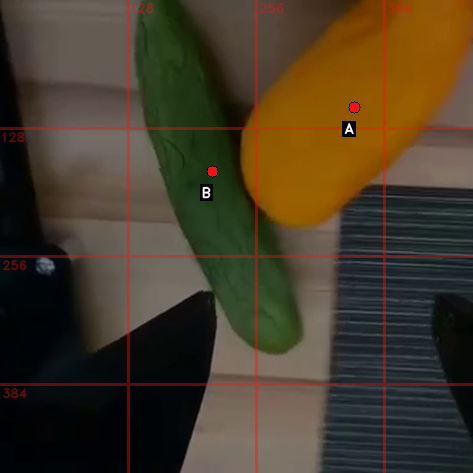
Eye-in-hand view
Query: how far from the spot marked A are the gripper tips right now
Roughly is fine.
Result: 3 in
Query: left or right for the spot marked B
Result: Left
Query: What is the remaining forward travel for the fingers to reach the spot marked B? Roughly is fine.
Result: 3 in
